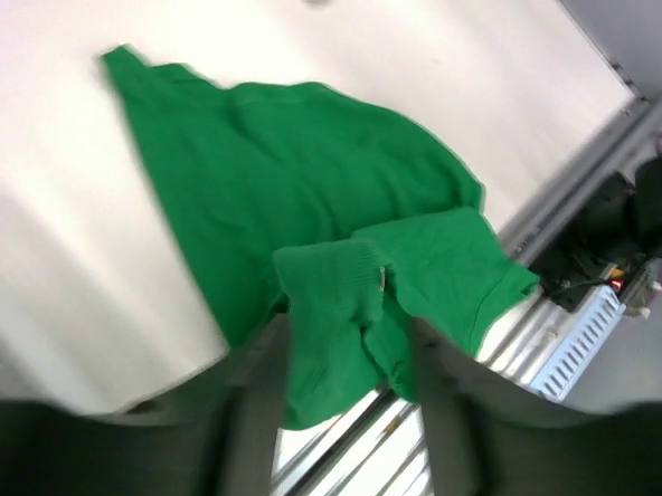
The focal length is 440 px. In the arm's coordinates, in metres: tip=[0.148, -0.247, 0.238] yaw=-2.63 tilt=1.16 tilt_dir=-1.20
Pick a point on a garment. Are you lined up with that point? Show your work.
Garment: pixel (451, 276)
Going straight down, the gripper lands at: (268, 364)
Error right in the picture ≈ 0.148 m
Error up in the picture ≈ 0.079 m
Picture right, in the arm's axes = (cos(yaw), sin(yaw)) = (cos(-2.63), sin(-2.63)) = (-0.872, -0.490)
Picture up, in the arm's axes = (-sin(yaw), cos(yaw)) = (0.490, -0.872)
Move = error right × picture right + error up × picture up = 0.148 × (-0.872, -0.490) + 0.079 × (0.490, -0.872) = (-0.090, -0.141) m
Target = tip + move = (0.148, -0.247) + (-0.090, -0.141) = (0.058, -0.388) m
Distance to move = √((-0.090)² + (-0.141)²) = 0.167 m
Lined up (within 0.02 m)? 0.167 ≥ 0.02, so no
